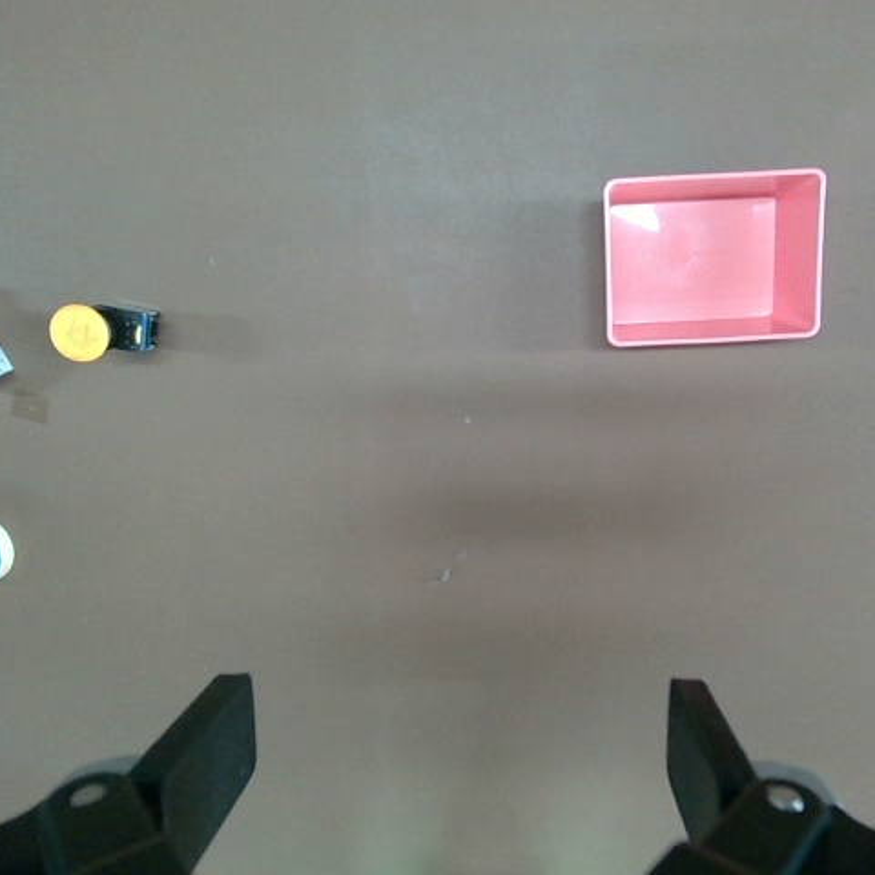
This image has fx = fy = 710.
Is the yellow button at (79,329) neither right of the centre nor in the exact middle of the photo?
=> Yes.
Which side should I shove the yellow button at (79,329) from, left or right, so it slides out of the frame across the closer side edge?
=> Right.
